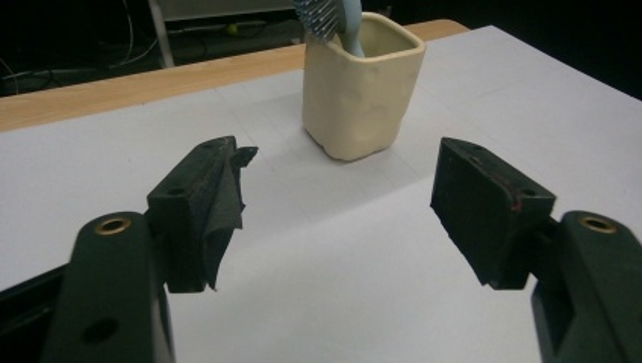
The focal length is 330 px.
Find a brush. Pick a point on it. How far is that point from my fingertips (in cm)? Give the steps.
Where the fingertips would meet: pixel (335, 167), depth ≈ 10.8 cm
Brush: pixel (329, 17), depth ≈ 23.7 cm
Ahead = object depth - fingertip depth = 23.7 - 10.8 = 12.9 cm
Right of the fingertips ≈ 0.1 cm
Down from the fingertips ≈ -11.5 cm
Distance = √(ahead² + right² + down²) = √(12.9² + 0.1² + (-11.5)²) = 17.3 cm
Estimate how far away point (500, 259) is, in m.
0.081
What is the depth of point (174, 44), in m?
1.821
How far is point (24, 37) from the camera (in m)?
1.376
